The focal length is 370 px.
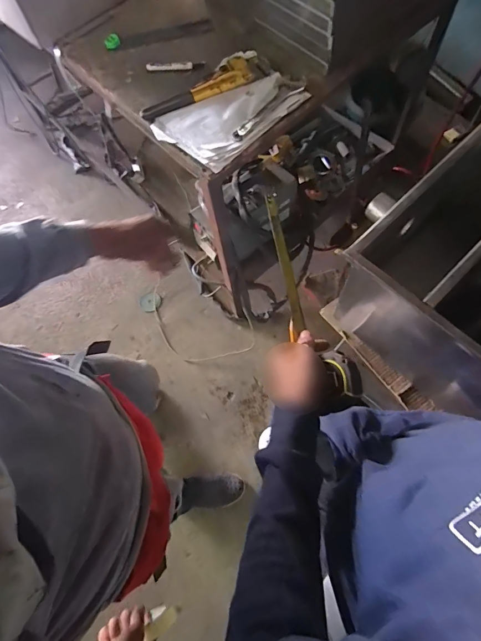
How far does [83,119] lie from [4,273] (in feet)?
5.944

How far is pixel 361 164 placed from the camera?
1371mm

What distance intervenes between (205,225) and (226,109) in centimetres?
39.6

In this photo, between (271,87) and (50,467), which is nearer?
(50,467)

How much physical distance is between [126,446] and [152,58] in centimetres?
97.1

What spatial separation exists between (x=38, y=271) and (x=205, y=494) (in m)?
0.980

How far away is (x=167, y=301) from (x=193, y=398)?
41.3cm

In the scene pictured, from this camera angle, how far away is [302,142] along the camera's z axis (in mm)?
1409

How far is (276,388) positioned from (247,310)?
99.0 cm

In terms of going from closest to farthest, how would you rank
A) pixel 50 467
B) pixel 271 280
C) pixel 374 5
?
pixel 50 467 → pixel 374 5 → pixel 271 280

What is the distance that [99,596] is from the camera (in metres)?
0.377

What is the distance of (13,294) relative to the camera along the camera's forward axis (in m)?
0.461

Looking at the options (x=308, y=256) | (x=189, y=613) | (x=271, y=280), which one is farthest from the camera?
(x=271, y=280)

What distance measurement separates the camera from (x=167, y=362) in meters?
1.421

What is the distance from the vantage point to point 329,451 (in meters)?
0.512

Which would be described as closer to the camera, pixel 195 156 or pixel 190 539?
pixel 195 156

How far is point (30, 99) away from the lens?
165.5 cm

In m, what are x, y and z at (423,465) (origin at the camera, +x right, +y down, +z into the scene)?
(0.168, 0.133, 0.344)

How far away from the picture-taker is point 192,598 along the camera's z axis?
1141mm

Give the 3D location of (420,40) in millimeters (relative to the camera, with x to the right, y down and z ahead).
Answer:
(465, -724, 967)

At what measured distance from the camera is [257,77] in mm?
870

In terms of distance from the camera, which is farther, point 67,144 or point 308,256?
point 67,144

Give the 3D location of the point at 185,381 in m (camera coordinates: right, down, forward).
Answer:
(-0.204, 0.227, 1.383)
